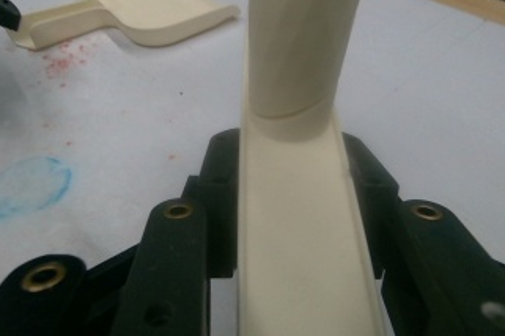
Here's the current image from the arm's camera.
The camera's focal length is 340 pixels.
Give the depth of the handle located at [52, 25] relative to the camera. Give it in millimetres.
299
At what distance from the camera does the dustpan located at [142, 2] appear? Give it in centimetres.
35.9
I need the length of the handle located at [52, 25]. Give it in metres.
0.086
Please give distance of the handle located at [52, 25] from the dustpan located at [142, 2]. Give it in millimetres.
97
